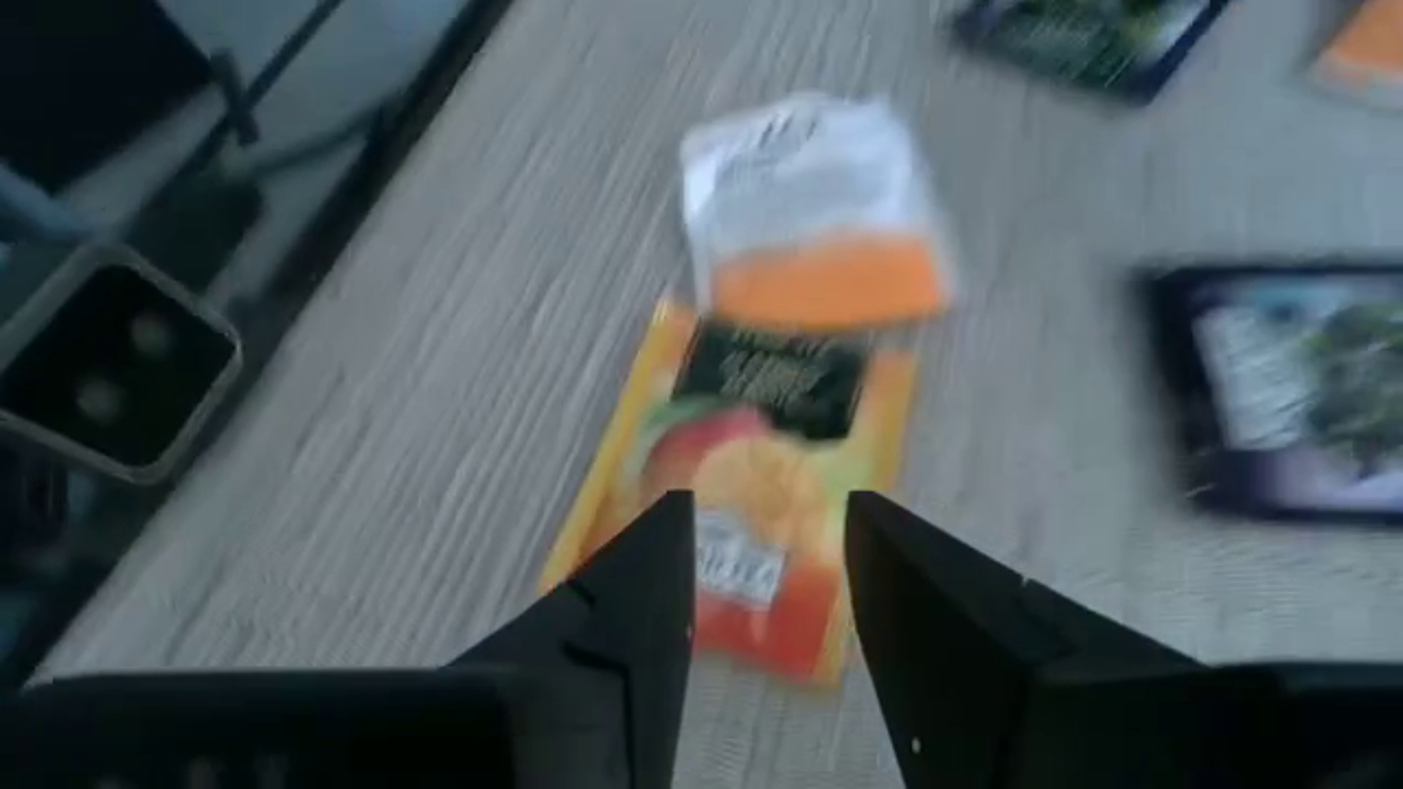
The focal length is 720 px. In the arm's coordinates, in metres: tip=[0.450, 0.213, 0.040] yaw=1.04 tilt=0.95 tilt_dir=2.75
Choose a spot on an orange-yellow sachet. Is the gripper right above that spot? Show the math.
Orange-yellow sachet: pixel (753, 487)
Spot straight below the gripper: (804, 595)
Offset right in the image: about -0.009 m
Offset up in the image: about 0.024 m
Image right, in the arm's axes = (cos(yaw), sin(yaw)) = (cos(1.04), sin(1.04)) = (0.506, 0.862)
Image up, in the arm's axes = (-sin(yaw), cos(yaw)) = (-0.862, 0.506)
Move = offset right * image right + offset up * image up = -0.009 * (0.506, 0.862) + 0.024 * (-0.862, 0.506) = (-0.025, 0.004) m
New position = tip + move = (0.450, 0.213) + (-0.025, 0.004) = (0.425, 0.217) m
Distance to move = sqrt((-0.025)^2 + 0.004^2) = 0.025 m
Lined up (within 0.02 m)? 0.025 >= 0.02, so no
